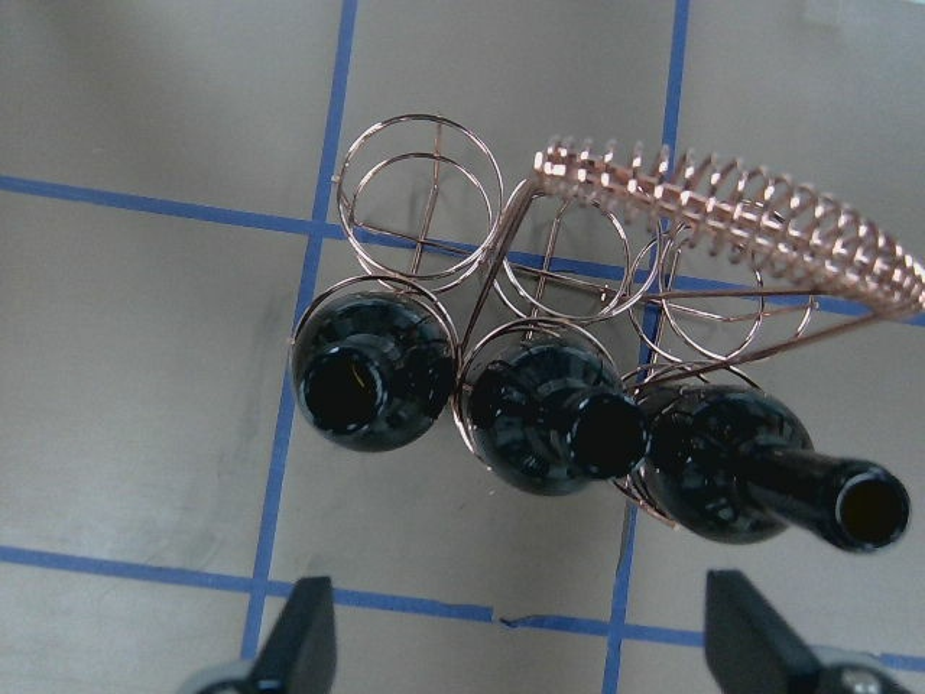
| the bottle at [733, 469] left/right from fingers (mm; count right as positive) | +98 |
| the bottle at [733, 469] forward separation from fingertips along the gripper's axis (mm) | 116 |
